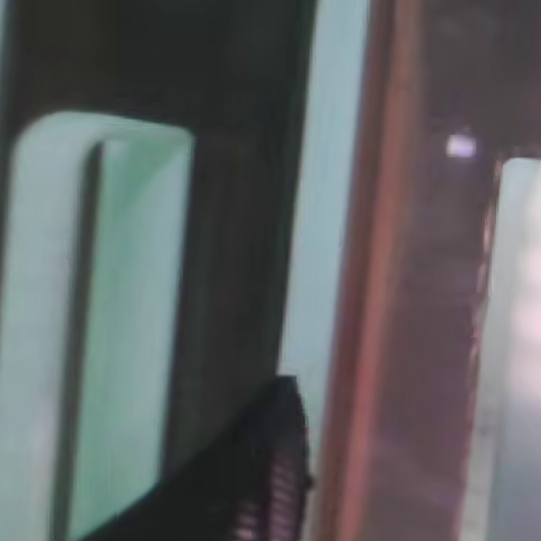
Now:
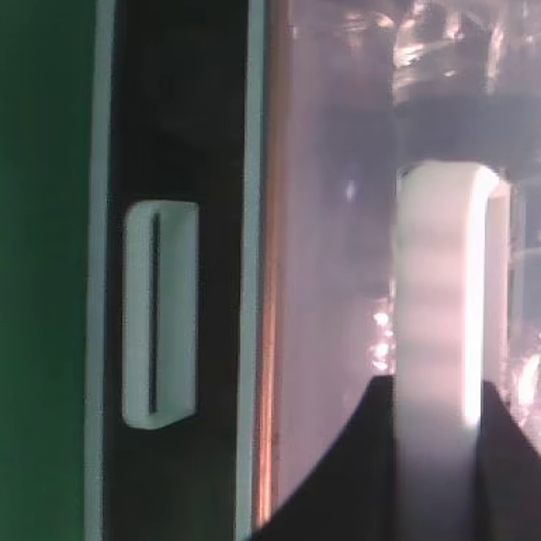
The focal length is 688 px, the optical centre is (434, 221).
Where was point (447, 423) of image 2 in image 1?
moved
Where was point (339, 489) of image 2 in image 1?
on the gripper
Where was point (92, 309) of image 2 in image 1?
out of view
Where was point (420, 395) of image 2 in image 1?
moved
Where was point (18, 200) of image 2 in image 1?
out of view
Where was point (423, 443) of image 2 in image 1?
moved
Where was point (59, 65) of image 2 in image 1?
out of view
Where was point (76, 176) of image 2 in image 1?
out of view
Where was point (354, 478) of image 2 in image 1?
on the gripper
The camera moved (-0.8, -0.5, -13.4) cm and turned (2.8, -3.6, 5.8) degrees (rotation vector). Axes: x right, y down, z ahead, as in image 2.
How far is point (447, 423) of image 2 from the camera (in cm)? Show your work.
Match in image 1: it moved, so can't triangulate
Estimated depth ~ 9.4 cm
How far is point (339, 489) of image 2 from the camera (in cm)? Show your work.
Match in image 1: it moves with the camera, so can't triangulate
Estimated depth ~ 8.0 cm
